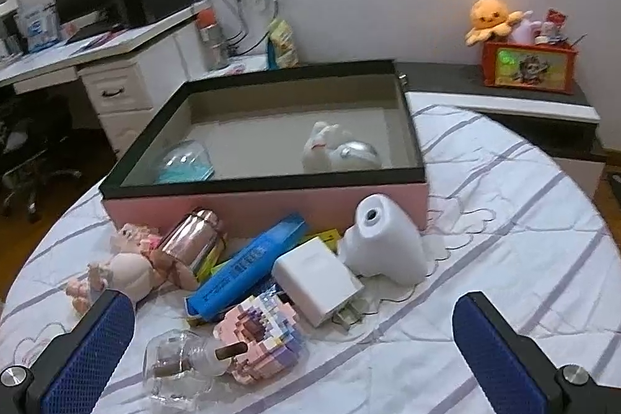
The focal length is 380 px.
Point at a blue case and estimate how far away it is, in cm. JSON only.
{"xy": [251, 264], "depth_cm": 26.1}
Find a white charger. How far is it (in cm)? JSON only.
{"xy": [317, 281], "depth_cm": 24.1}
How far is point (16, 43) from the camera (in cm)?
194.4
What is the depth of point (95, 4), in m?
1.47
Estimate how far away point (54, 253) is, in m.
0.34
